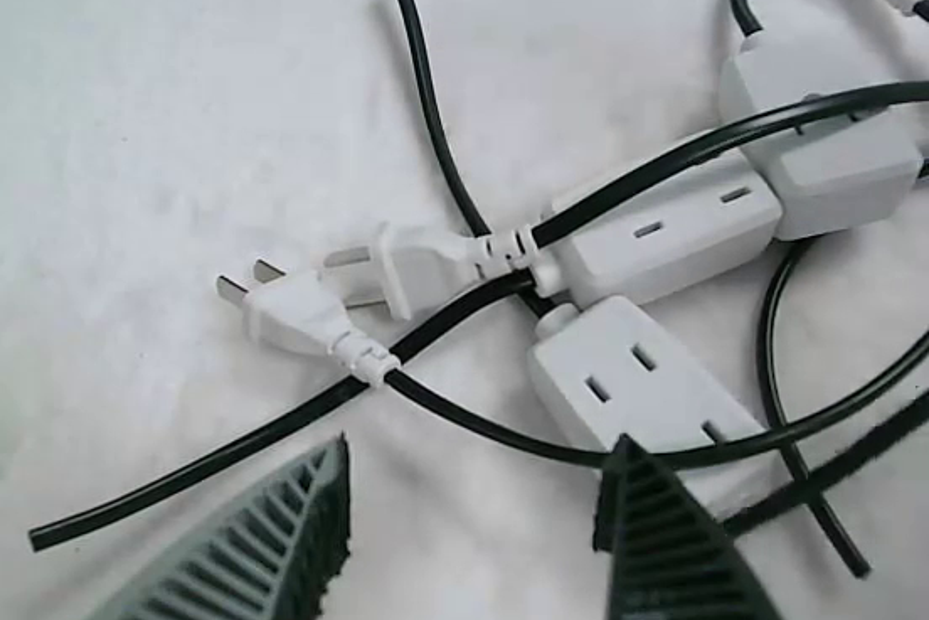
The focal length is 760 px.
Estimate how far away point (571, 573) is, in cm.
15.2
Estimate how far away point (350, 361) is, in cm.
16.5
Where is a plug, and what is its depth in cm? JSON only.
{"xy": [291, 314], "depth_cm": 16.9}
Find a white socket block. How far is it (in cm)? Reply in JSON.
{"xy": [711, 218], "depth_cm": 16.2}
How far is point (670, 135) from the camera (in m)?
0.18
